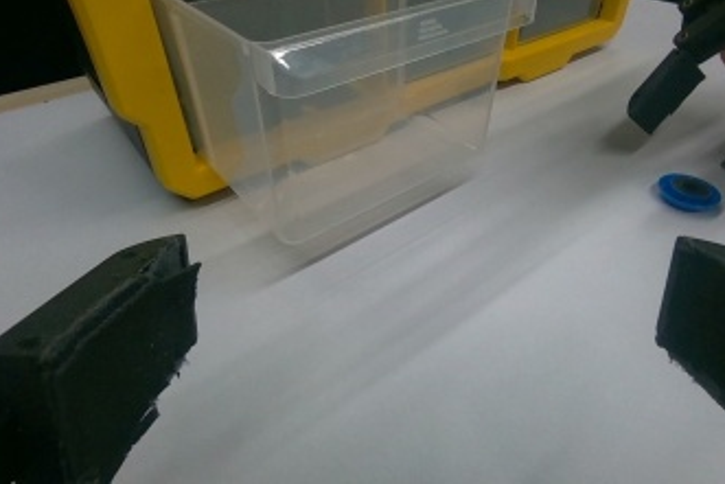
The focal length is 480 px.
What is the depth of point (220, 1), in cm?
19.4
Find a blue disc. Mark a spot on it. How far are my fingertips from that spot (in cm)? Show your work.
Where the fingertips would meet: pixel (423, 252), depth ≈ 11.4 cm
Blue disc: pixel (691, 193), depth ≈ 24.2 cm
Forward = object depth − fingertip depth = 24.2 − 11.4 = 12.8 cm
Right of the fingertips ≈ 14.8 cm
Down from the fingertips ≈ -2.1 cm
Straight-line distance = √(forward² + right² + down²) = √(12.8² + 14.8² + (-2.1)²) = 19.7 cm
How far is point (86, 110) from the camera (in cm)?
32.7
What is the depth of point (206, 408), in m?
0.162
